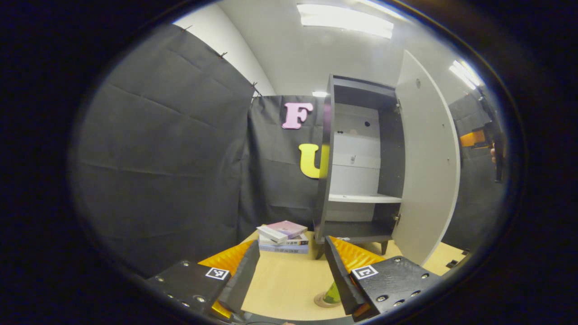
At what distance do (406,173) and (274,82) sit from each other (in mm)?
3958

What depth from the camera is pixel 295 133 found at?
50.51 inches

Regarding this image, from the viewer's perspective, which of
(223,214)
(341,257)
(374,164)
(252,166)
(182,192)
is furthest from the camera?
(252,166)

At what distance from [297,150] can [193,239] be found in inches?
44.08

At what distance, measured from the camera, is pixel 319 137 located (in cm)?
124.5

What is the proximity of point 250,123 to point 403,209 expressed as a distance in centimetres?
139.9

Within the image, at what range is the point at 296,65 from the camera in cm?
250.6

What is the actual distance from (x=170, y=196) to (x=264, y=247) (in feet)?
1.929

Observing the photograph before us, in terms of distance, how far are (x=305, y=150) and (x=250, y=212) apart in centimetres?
74.7

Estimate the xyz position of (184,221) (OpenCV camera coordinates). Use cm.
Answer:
(-62.8, 39.7, 63.0)

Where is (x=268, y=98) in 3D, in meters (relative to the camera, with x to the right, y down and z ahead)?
(-0.227, -0.853, 1.498)

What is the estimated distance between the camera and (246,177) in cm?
116.3

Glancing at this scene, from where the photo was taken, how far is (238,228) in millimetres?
1088

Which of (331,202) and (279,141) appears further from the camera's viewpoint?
(279,141)

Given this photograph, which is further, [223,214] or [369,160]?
[223,214]

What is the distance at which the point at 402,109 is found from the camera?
51.3 centimetres

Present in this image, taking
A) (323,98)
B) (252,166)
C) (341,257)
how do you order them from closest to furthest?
(341,257)
(252,166)
(323,98)

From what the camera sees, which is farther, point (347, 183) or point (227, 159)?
point (227, 159)

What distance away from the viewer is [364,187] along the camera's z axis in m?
0.774

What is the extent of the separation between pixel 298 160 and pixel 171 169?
3.051 feet

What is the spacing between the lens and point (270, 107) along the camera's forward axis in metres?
1.429

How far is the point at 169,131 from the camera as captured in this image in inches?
22.70

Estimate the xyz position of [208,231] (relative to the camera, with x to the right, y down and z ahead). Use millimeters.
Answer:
(-562, 541, 798)
